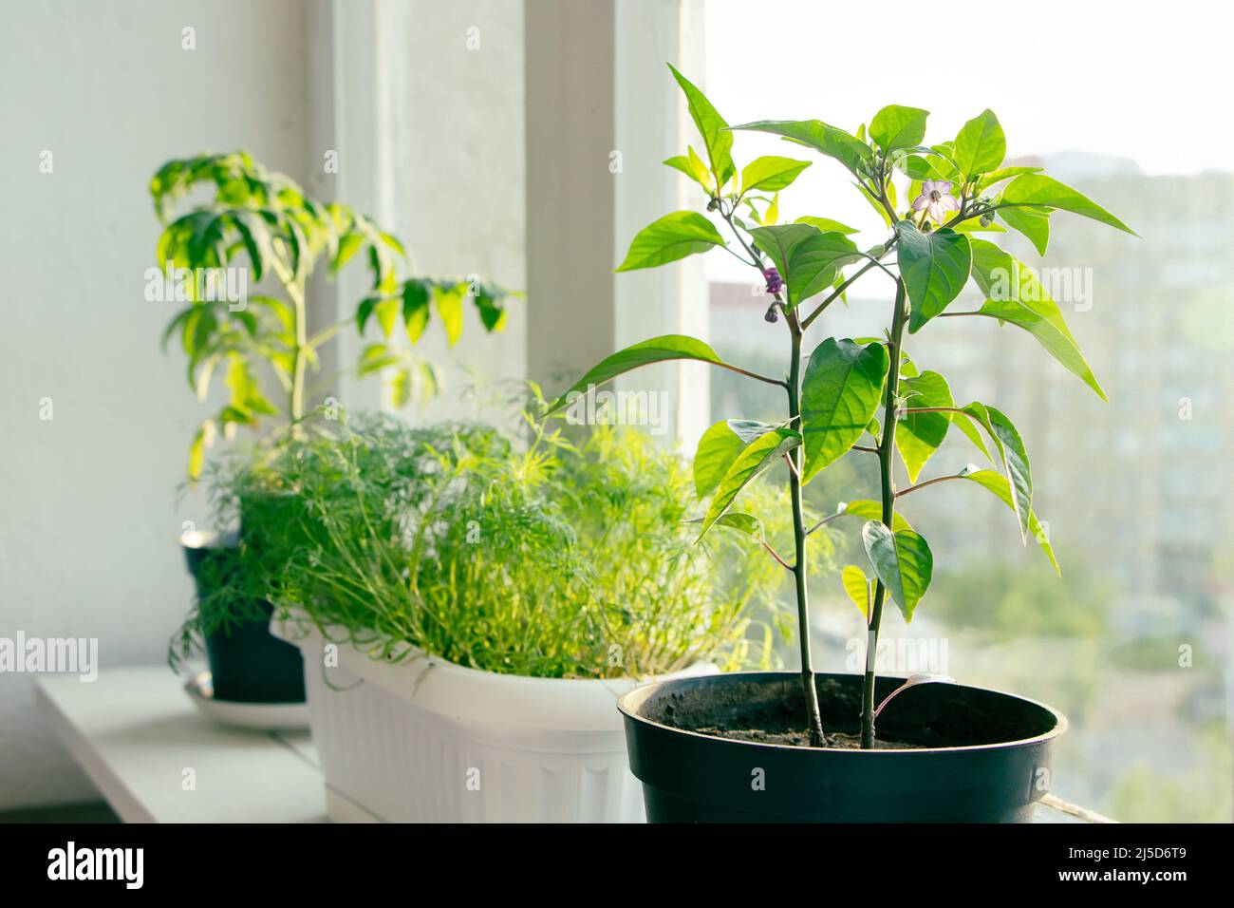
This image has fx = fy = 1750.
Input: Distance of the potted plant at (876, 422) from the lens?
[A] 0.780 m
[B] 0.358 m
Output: [A] 0.780 m
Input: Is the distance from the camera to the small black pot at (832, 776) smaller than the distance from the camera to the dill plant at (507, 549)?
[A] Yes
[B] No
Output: [A] Yes
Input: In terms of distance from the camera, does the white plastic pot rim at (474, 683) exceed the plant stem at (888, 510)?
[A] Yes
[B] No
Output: [A] Yes
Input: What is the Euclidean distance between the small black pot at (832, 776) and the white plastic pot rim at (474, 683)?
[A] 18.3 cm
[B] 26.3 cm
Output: [B] 26.3 cm
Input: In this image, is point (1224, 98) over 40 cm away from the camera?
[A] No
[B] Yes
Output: [B] Yes
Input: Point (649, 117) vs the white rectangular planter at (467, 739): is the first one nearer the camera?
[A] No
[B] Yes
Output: [A] No
